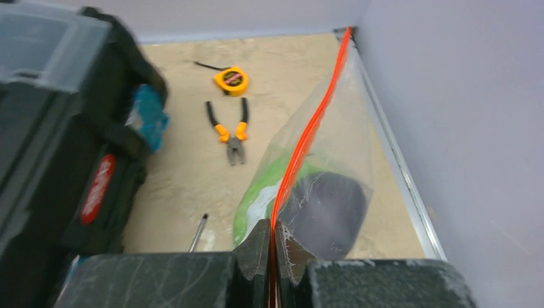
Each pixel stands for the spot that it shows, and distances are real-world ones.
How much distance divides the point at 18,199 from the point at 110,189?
0.319 ft

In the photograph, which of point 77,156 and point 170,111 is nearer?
point 77,156

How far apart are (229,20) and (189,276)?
0.653 m

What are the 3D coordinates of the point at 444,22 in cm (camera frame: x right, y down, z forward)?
(26.6, -21.4, 43.5)

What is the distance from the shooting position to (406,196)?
51.0 centimetres

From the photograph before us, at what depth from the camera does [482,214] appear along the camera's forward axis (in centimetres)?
41.9

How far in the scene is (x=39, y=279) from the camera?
0.799 ft

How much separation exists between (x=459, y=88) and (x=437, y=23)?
11.6 cm

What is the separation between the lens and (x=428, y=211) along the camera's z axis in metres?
0.520

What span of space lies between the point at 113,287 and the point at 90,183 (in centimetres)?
32.0

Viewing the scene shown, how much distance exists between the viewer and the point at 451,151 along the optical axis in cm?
45.9

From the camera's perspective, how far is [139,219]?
43.2 centimetres

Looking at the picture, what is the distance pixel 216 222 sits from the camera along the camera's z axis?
1.455ft

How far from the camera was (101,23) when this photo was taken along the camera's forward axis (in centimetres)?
32.3

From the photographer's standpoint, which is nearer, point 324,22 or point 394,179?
point 394,179

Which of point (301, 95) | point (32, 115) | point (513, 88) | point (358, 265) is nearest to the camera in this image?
point (358, 265)

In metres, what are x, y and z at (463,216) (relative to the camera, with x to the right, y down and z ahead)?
(0.307, 0.097, 0.454)
